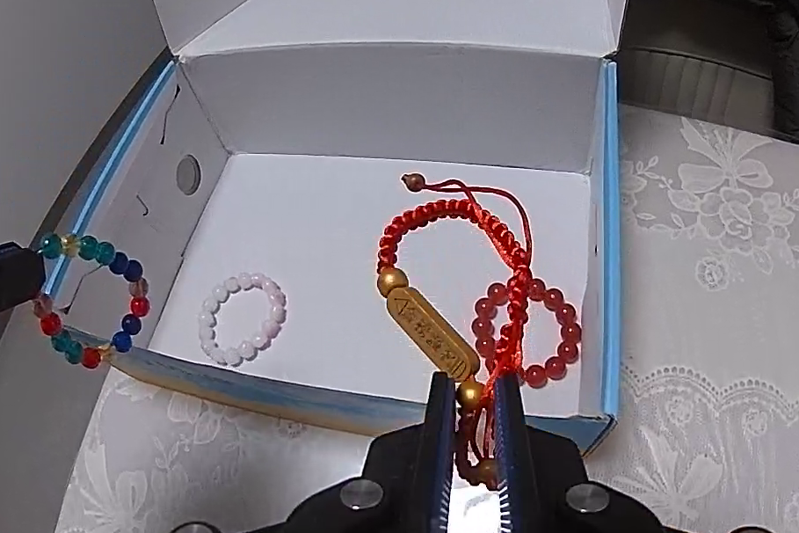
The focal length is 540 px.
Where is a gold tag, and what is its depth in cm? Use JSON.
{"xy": [428, 330], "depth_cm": 13.3}
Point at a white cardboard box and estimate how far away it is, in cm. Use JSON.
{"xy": [365, 20], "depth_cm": 37.1}
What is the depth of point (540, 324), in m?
0.360
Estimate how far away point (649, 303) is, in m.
0.368
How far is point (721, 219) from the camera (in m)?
0.399
